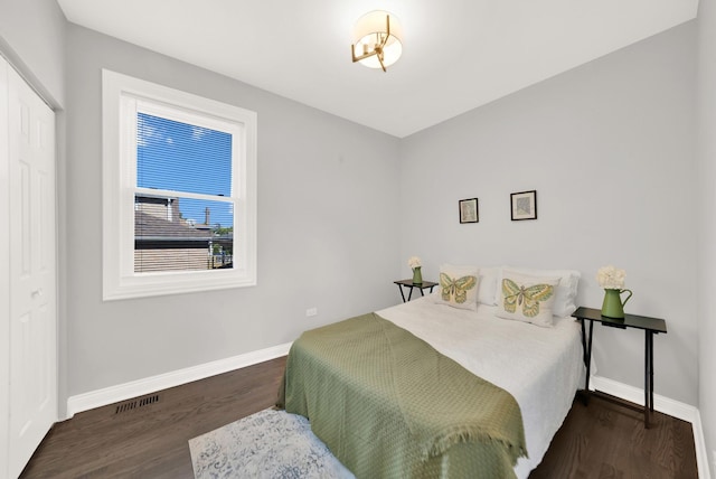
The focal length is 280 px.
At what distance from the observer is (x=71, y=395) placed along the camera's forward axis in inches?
78.7

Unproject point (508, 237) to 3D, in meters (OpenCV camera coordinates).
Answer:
(1.60, -0.02, 2.94)

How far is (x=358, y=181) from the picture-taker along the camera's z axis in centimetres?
368

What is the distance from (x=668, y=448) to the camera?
1669 millimetres

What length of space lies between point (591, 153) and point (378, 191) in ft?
7.56

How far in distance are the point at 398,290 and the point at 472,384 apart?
2.70 meters

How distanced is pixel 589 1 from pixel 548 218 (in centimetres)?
162

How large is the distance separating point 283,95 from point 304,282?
206 cm

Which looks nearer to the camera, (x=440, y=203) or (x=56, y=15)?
(x=56, y=15)

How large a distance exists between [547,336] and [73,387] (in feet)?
11.4

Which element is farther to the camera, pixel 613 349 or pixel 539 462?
pixel 613 349

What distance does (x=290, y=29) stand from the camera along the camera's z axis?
2025mm

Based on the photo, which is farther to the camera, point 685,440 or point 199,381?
point 199,381

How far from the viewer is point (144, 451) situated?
5.42 feet

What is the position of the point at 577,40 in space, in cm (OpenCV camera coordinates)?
(169, -153, 213)

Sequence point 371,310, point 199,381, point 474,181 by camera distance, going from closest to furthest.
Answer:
1. point 199,381
2. point 474,181
3. point 371,310

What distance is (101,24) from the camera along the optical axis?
201 cm

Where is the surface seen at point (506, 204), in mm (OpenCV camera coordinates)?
(1583, -376, 2951)

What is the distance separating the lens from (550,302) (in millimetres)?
2252

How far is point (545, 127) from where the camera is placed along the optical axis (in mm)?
2654

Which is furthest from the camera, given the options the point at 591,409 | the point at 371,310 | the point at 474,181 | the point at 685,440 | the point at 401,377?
the point at 371,310

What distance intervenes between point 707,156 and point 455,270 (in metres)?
1.92

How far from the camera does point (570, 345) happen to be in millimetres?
1930
